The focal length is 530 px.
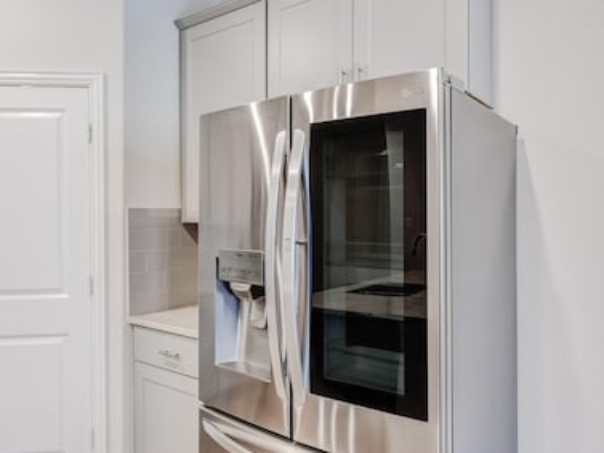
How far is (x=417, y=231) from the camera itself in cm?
139

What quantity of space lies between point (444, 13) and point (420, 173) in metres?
0.82

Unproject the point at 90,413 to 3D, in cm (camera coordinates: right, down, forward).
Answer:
(-104, 92, 255)

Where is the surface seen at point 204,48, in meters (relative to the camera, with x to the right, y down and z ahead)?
(-0.52, -0.94, 2.73)

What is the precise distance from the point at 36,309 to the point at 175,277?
2.31 ft

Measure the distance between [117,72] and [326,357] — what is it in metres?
1.82

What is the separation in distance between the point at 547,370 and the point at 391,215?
985 mm

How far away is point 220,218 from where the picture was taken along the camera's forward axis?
6.04 feet

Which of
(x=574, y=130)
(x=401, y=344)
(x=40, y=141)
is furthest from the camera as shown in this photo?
(x=40, y=141)

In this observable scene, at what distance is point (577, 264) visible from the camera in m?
1.91

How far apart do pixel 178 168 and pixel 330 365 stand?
5.51 feet

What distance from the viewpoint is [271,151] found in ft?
5.44

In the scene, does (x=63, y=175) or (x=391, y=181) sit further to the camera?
(x=63, y=175)

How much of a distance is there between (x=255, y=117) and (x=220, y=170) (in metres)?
0.25

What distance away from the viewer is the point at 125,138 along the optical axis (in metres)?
2.58

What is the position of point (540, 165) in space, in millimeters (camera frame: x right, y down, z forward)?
(864, -223, 1970)

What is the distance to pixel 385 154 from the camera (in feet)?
4.80

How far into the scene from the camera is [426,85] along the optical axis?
1353mm

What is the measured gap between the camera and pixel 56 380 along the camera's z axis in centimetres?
252

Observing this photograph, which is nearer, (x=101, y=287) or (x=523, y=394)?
(x=523, y=394)

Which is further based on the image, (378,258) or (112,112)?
(112,112)

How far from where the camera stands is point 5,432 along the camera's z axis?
2478 millimetres

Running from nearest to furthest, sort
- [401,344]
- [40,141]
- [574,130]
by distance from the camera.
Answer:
[401,344] → [574,130] → [40,141]
